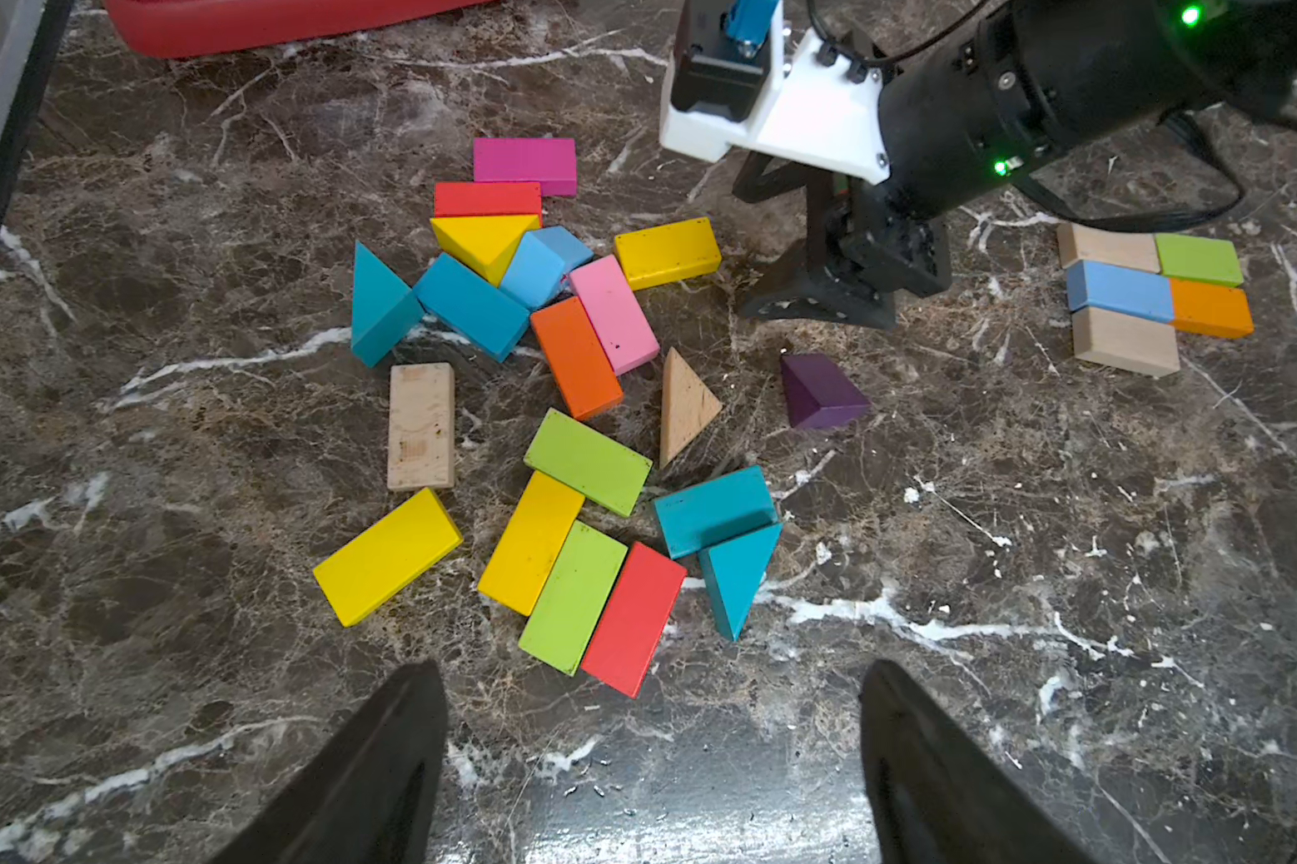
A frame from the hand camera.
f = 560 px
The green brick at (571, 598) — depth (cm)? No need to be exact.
Approximately 27 cm.

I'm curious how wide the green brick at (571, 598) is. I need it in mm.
30 mm wide.

